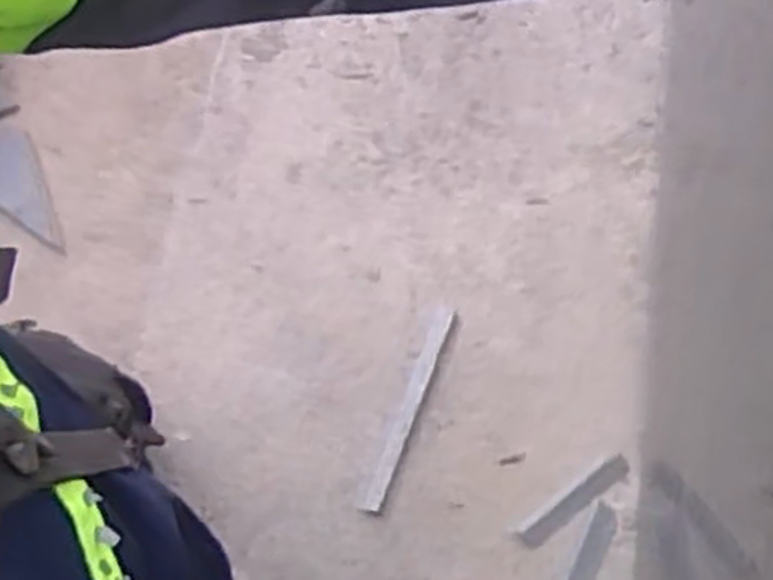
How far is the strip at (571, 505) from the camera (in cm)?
78.5
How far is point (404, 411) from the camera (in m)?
0.825
